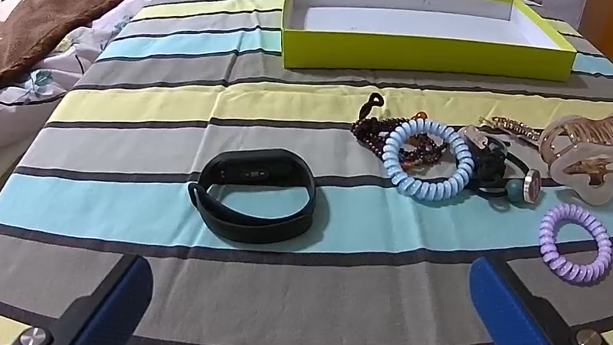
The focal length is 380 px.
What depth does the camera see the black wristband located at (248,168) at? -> 20.8 centimeters
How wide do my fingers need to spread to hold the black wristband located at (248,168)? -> 6.5 centimeters
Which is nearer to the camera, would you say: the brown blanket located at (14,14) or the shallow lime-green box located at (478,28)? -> the shallow lime-green box
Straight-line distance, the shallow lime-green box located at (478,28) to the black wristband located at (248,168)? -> 32.0 centimeters
